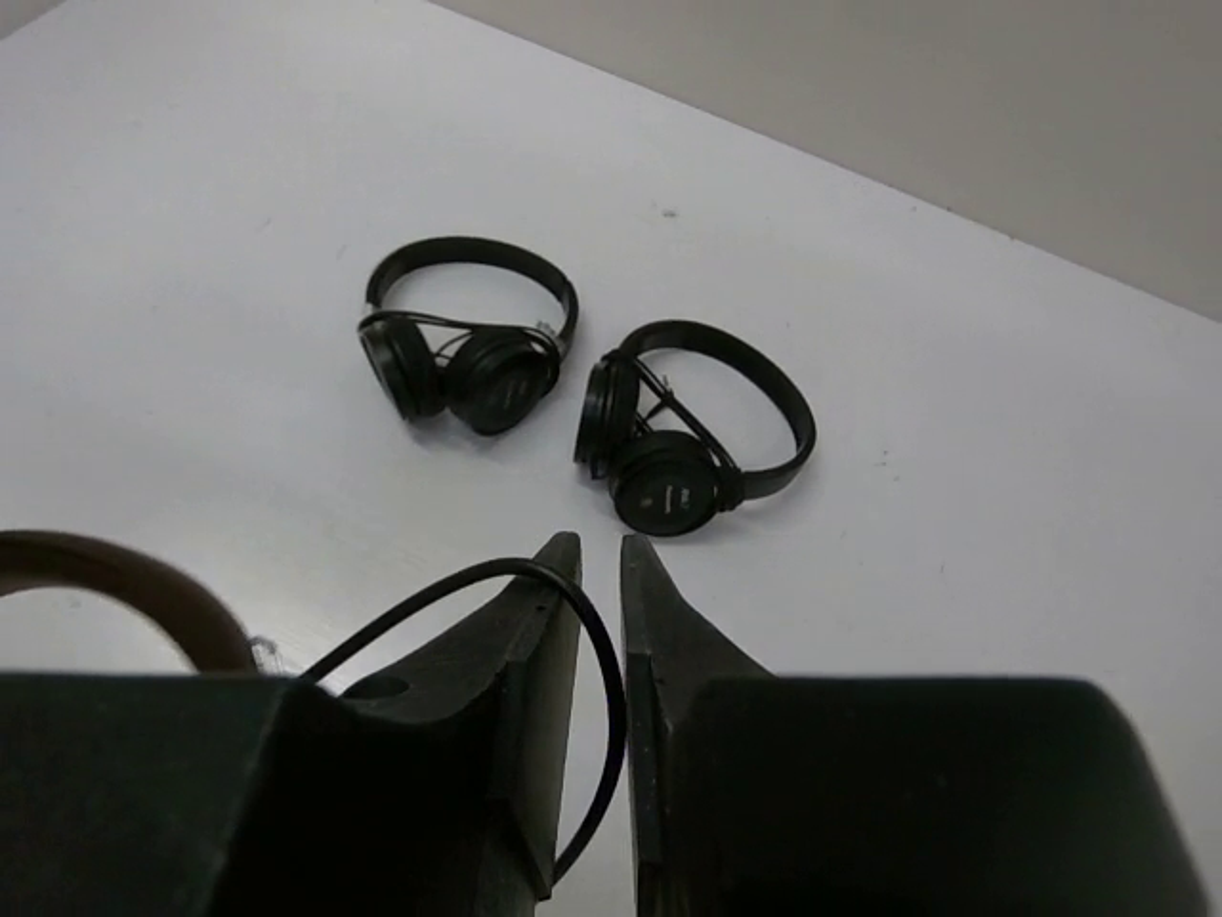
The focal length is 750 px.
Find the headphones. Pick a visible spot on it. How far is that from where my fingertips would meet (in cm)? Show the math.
Where the fingertips would meet: pixel (598, 549), depth ~ 14.9 cm
Headphones: pixel (503, 367), depth ~ 46.2 cm
Ahead = object depth - fingertip depth = 46.2 - 14.9 = 31.3 cm
Right of the fingertips ~ -7.1 cm
Down from the fingertips ~ -7.2 cm
Distance = sqrt(ahead**2 + right**2 + down**2) = sqrt(31.3**2 + (-7.1)**2 + (-7.2)**2) = 32.9 cm
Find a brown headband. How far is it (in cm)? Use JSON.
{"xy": [35, 558], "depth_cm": 20.2}
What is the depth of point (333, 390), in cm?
50.7
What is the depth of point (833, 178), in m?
0.683
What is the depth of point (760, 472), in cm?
47.2
